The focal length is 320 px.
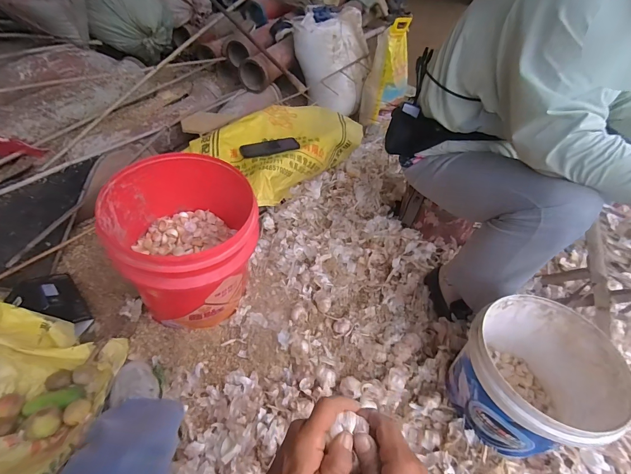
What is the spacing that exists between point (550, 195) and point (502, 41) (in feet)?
1.054

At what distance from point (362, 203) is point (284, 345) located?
23.41 inches

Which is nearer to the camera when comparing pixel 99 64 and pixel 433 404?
pixel 433 404

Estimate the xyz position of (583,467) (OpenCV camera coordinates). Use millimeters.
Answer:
(557, 479, 675)

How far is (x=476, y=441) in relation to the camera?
664 millimetres

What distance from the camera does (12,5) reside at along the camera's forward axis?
1204 mm

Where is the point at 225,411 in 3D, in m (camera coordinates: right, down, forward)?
(-0.196, 0.380, 0.706)

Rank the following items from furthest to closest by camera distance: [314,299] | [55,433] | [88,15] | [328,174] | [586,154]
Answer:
1. [88,15]
2. [328,174]
3. [314,299]
4. [55,433]
5. [586,154]

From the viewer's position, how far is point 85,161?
41.96 inches

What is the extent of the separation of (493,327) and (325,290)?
0.434 metres

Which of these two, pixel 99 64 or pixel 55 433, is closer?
pixel 55 433

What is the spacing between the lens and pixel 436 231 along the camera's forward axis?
103.8 cm

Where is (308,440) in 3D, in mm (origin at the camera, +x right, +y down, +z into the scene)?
(-6, 172, 275)

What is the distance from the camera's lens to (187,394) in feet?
2.417

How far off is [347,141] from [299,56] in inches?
30.47

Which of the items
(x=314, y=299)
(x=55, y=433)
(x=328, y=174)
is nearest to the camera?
(x=55, y=433)

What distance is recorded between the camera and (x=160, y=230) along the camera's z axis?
80.8 centimetres

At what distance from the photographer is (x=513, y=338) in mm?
781

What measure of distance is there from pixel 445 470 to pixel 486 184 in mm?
582

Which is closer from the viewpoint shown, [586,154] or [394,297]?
[586,154]

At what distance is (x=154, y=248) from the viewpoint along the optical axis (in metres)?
0.791

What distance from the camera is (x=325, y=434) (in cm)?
28.7

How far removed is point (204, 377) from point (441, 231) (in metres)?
0.798
